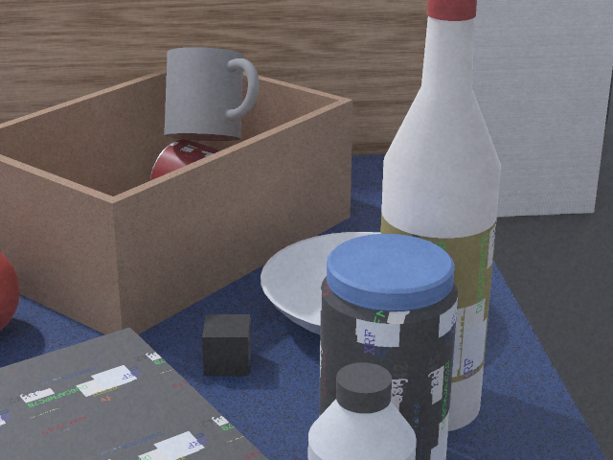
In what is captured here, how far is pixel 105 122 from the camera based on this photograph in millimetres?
1069

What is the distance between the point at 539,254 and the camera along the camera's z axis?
2669 mm

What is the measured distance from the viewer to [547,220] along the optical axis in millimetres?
2837

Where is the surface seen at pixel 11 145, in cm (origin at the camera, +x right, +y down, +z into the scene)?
(-25.8, -7.4, 98.7)

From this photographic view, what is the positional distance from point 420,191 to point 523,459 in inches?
7.81

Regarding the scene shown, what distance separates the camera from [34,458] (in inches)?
28.02

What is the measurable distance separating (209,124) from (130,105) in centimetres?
11.6

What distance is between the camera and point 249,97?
1.00m

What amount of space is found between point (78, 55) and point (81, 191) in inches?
14.55

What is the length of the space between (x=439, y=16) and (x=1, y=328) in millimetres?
424

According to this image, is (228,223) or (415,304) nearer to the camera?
(415,304)

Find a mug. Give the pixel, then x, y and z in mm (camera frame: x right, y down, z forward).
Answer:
[207, 93], at (-89, -122, 1011)

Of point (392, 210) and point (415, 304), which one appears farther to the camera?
point (392, 210)

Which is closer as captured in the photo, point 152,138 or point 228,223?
point 228,223

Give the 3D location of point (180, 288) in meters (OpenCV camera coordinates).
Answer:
(-0.103, 0.048, 0.922)

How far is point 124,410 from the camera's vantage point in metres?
0.76

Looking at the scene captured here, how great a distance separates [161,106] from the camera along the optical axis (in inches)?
44.22

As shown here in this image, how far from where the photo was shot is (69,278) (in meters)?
0.90
